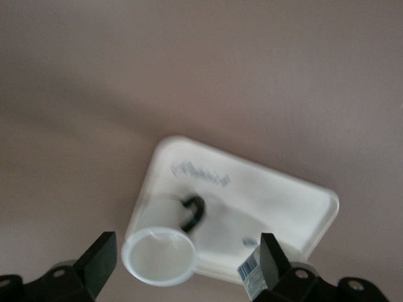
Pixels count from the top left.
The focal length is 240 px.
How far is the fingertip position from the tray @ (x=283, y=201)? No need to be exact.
Something like 0.27m.
